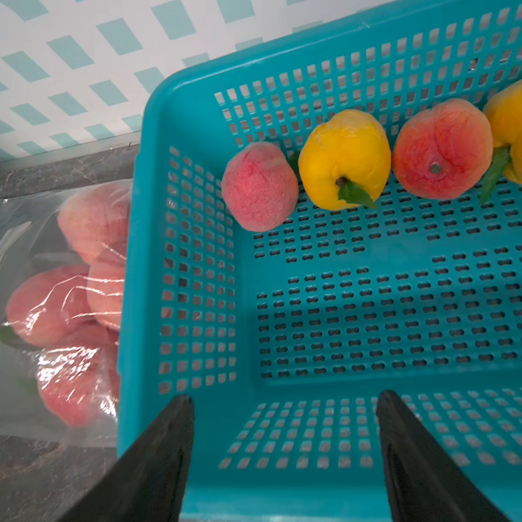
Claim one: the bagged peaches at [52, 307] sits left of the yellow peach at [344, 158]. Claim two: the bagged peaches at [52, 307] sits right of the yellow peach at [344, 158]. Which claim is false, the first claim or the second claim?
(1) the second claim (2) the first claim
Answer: 1
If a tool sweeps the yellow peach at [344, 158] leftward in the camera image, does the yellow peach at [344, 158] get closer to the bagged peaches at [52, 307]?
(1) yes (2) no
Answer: 1
